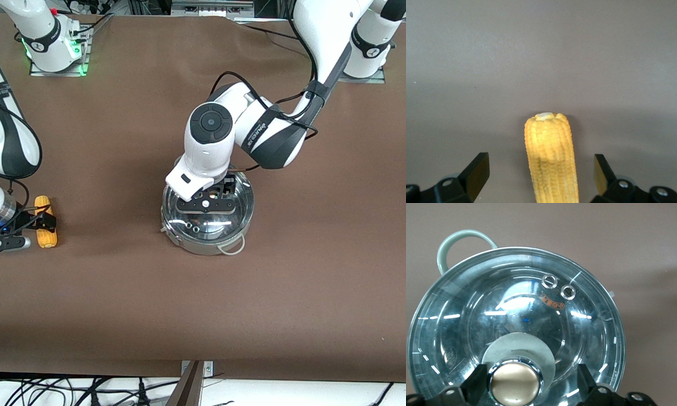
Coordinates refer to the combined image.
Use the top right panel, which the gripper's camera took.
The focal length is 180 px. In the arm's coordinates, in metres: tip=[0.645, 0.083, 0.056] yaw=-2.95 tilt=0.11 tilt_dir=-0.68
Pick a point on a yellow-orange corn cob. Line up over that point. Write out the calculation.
Yellow-orange corn cob: pixel (550, 159)
Where the gripper would land: (545, 151)
Offset right in the picture ≈ 0.006 m
Offset up in the picture ≈ -0.008 m
Picture right, in the arm's axes = (cos(yaw), sin(yaw)) = (cos(-2.95), sin(-2.95)) = (-0.982, -0.190)
Picture up, in the arm's axes = (-sin(yaw), cos(yaw)) = (0.190, -0.982)
Move = offset right × picture right + offset up × picture up = 0.006 × (-0.982, -0.190) + (-0.008) × (0.190, -0.982) = (-0.007, 0.007) m
New position = tip + move = (0.645, 0.083) + (-0.007, 0.007) = (0.638, 0.090) m
Distance to move = √((-0.007)² + 0.007²) = 0.010 m
Already lined up (within 0.02 m)? 0.010 < 0.02, so yes
